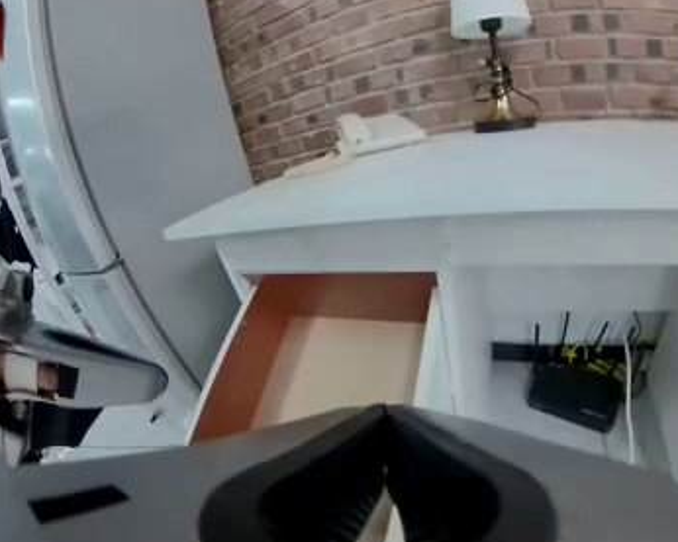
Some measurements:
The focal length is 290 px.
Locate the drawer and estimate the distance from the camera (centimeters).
(x=322, y=343), 46 centimetres
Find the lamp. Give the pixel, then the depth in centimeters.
(x=488, y=24), 40 centimetres
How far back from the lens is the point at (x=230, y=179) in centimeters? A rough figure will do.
86
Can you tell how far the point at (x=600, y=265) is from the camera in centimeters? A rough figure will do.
19
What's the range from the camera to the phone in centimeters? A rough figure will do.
55
